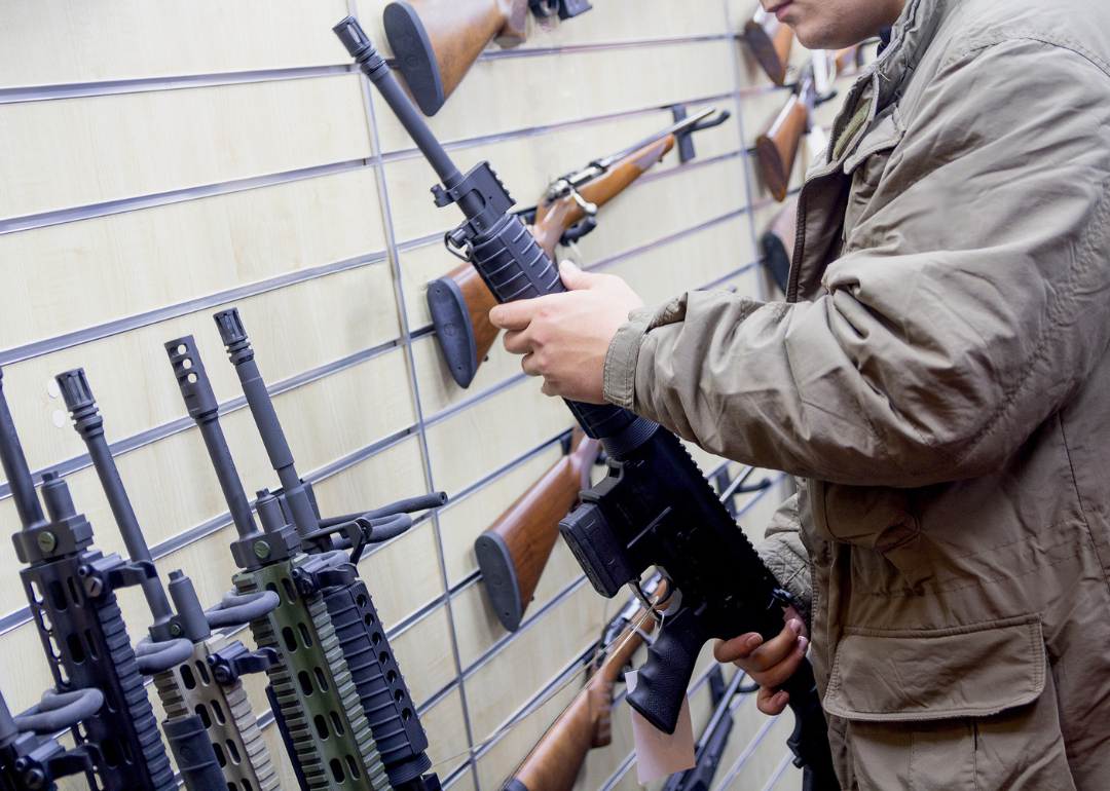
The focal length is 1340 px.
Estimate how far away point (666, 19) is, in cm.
206.3
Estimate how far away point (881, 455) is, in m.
1.035
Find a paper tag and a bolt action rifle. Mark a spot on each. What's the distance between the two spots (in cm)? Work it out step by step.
Paper tag: pixel (661, 744), depth ≈ 147.7 cm
Bolt action rifle: pixel (550, 229), depth ≈ 170.1 cm
Difference across the image ≈ 61.0 cm
Depth difference = 170.1 − 147.7 = 22.4 cm
Total distance = √(difference across the image² + depth difference²) = √(61.0² + 22.4²) = 65.0 cm
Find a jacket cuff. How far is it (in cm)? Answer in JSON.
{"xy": [630, 349], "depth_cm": 115.0}
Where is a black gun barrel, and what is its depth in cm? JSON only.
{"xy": [112, 486], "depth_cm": 108.8}
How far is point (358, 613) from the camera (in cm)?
119.7
